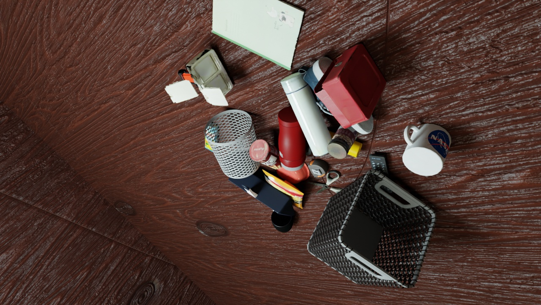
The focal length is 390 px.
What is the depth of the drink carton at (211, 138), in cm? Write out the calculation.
Opposite edges: (212, 122), (210, 151)
Physical size across the line of sight ≈ 10.5 cm
Size in the image = √((212 - 210)² + (151 - 122)²) = 29 px
Distance from the camera = focal length × physical size / size in the image = 390 × 10.5 / 29 = 141.2 cm
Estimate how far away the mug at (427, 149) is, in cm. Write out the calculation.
Opposite edges: (426, 123), (426, 176)
Physical size across the line of sight ≈ 12.7 cm
Size in the image = 176 - 123 = 53 px
Distance from the camera = focal length × physical size / size in the image = 390 × 12.7 / 53 = 93.5 cm
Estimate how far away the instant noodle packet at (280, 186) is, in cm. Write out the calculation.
Opposite edges: (262, 169), (302, 202)
Physical size across the line of sight ≈ 18.7 cm
Size in the image = √((302 - 262)² + (202 - 169)²) = 52 px
Distance from the camera = focal length × physical size / size in the image = 390 × 18.7 / 52 = 140.2 cm
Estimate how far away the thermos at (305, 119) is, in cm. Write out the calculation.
Opposite edges: (290, 74), (326, 154)
Physical size across the line of sight ≈ 23.6 cm
Size in the image = √((326 - 290)² + (154 - 74)²) = 88 px
Distance from the camera = focal length × physical size / size in the image = 390 × 23.6 / 88 = 104.6 cm
